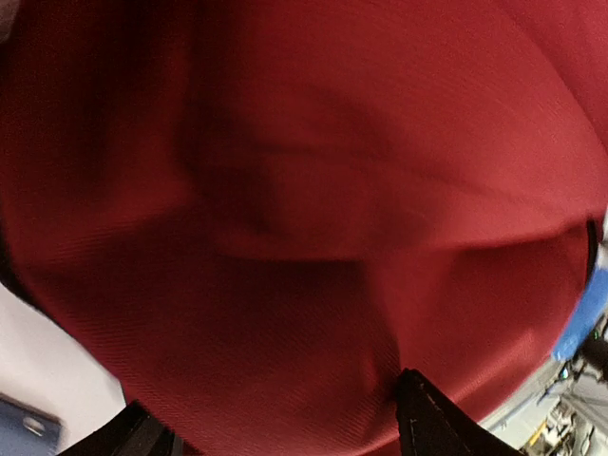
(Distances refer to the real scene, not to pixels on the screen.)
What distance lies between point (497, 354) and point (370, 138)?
0.106 m

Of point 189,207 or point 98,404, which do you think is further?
point 98,404

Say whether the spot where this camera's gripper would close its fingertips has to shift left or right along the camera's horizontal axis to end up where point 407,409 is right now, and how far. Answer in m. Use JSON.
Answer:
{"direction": "right", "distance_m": 0.034}

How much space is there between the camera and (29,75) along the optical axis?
0.059 metres

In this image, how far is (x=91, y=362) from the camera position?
0.105 m

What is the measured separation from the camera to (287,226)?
0.301ft

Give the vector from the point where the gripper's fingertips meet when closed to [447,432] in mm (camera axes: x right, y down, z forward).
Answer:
(35, -2, -35)

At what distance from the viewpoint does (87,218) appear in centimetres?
7.3

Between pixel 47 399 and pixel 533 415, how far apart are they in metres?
0.840

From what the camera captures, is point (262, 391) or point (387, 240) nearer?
point (262, 391)

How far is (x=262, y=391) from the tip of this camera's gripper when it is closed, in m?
0.022

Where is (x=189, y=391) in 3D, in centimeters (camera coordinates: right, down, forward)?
(-2.6, 4.2, 6.9)

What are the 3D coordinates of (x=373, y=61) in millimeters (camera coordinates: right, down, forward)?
(23, -47, 84)

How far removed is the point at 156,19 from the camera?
0.229 ft

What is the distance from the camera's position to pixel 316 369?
8.2 cm

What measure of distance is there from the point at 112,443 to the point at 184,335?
0.033 meters

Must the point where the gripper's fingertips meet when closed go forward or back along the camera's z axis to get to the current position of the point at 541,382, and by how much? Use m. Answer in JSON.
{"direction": "forward", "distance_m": 0.270}

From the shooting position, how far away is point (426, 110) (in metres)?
0.093

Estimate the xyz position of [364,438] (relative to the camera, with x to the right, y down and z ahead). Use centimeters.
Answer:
(2.0, 6.3, 7.9)

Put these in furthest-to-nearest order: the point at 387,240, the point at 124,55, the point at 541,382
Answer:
the point at 541,382 > the point at 387,240 > the point at 124,55

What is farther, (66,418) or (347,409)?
(66,418)

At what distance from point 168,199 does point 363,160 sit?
0.057 meters

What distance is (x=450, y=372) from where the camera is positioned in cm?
10.5

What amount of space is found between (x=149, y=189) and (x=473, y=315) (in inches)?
4.94

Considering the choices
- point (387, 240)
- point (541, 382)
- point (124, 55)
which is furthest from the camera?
point (541, 382)

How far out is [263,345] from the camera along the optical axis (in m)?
0.080
